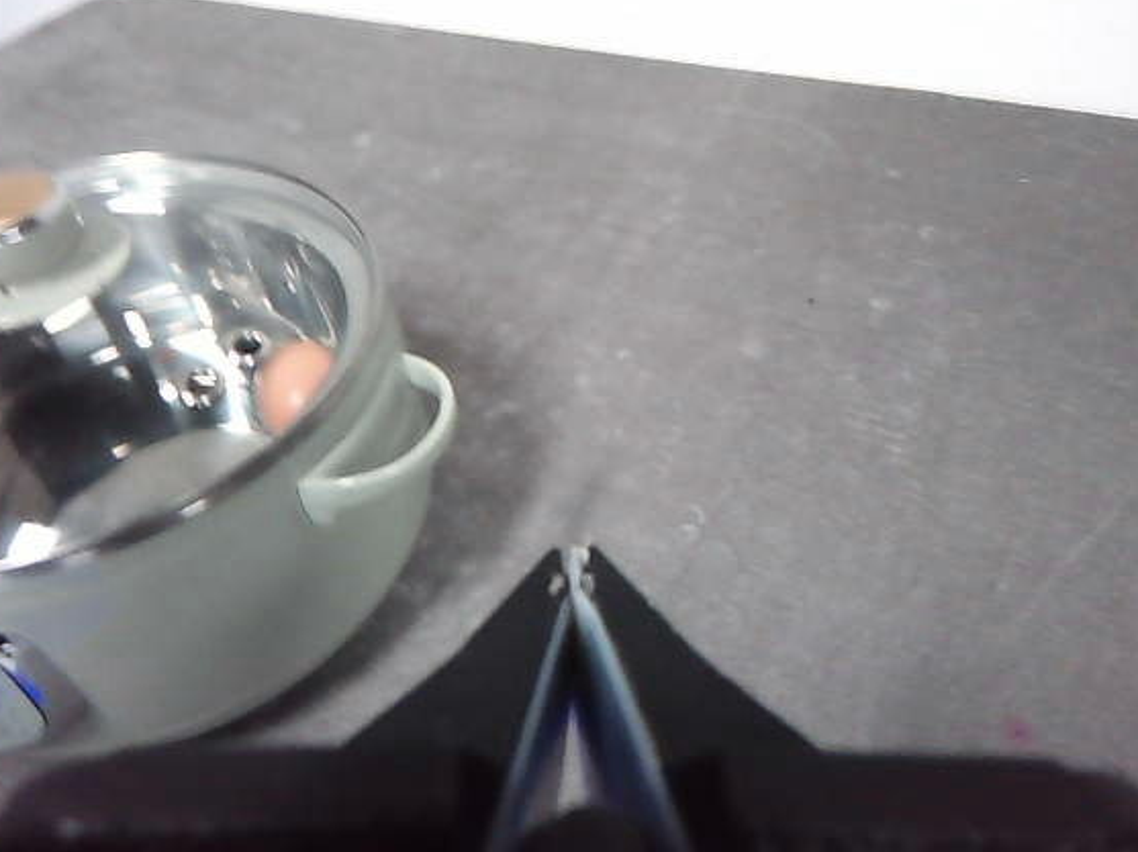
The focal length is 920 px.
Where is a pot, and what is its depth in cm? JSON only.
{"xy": [172, 522], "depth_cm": 28.5}
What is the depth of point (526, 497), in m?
0.461
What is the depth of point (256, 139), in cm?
72.5
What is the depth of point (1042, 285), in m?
0.555
